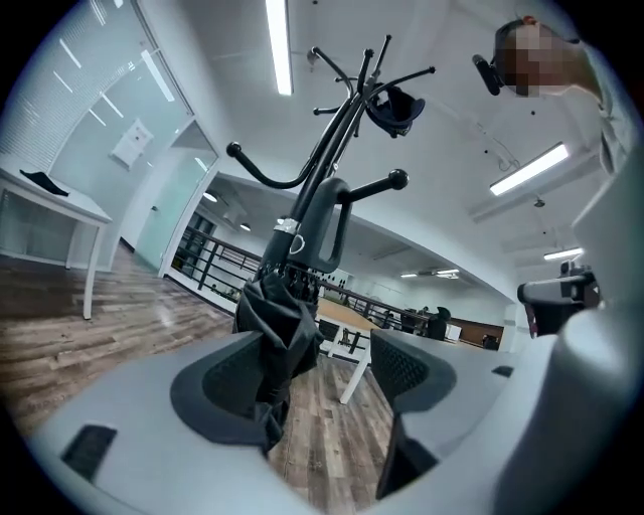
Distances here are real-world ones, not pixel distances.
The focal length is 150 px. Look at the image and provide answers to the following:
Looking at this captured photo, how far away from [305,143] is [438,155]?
2.493 m

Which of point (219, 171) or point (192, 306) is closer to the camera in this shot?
point (192, 306)

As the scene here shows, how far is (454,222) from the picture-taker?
2.679m

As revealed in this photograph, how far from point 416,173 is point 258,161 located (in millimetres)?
3026

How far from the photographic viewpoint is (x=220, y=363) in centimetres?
4.5

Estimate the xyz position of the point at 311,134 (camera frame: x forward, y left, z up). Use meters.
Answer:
(2.311, 0.185, 2.237)

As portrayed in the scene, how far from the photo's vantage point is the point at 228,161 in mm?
2435

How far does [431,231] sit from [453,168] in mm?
1376

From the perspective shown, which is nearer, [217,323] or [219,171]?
[217,323]

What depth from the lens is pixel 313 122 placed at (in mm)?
2143

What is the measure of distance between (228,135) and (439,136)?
12.371ft

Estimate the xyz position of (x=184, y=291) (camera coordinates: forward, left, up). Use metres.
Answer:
(1.903, 2.170, -0.537)

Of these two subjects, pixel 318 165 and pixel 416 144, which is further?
pixel 416 144

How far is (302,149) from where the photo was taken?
250.2 centimetres

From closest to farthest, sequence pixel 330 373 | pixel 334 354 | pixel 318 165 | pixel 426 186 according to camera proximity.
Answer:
1. pixel 318 165
2. pixel 330 373
3. pixel 334 354
4. pixel 426 186

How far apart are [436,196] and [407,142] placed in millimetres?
1244

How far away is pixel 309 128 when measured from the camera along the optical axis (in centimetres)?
223.4

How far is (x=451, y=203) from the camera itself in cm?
258.8

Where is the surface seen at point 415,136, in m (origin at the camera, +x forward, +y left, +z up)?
(1.980, -1.623, 2.113)

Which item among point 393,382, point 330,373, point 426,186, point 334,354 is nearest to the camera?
point 393,382

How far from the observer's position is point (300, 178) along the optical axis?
21.3 cm

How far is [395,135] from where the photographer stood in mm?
339

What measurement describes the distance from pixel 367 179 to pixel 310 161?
2.791 m
